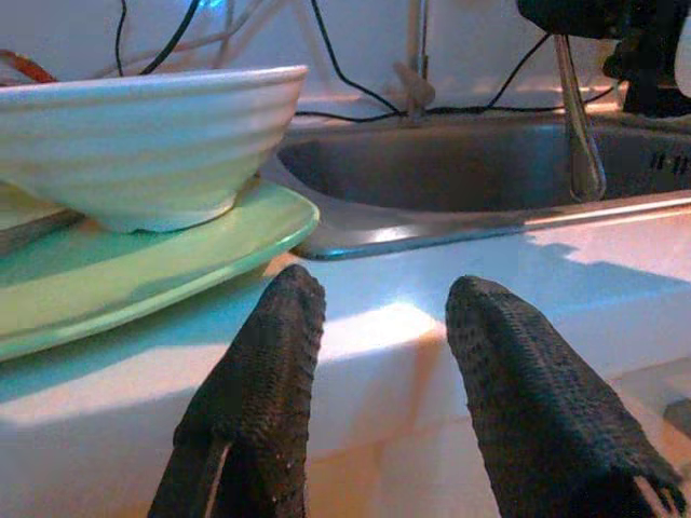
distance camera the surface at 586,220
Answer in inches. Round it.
9 in
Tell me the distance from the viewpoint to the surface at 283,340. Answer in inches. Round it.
3 in
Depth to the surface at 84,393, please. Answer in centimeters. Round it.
12 cm
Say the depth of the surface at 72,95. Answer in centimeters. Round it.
14 cm
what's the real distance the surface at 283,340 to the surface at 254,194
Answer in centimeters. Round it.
19 cm
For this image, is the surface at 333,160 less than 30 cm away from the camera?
no
